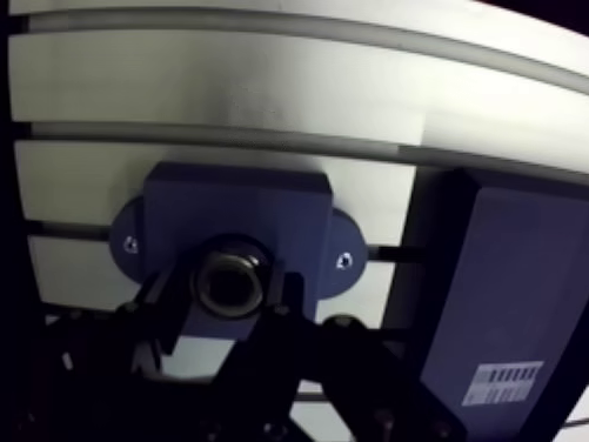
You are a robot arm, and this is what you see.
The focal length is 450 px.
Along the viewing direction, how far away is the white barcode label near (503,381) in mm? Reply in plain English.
The camera is separated from the white barcode label near (503,381) by 249 millimeters.
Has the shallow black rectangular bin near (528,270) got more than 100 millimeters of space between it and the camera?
Yes
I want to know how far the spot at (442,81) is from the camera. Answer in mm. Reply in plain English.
The range from the camera to the spot at (442,81) is 181 millimeters.
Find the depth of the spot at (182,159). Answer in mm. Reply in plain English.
The distance from the camera to the spot at (182,159) is 192 millimeters.
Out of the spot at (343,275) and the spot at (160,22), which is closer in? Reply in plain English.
Looking at the spot at (343,275) and the spot at (160,22), the camera sits closer to the spot at (160,22).
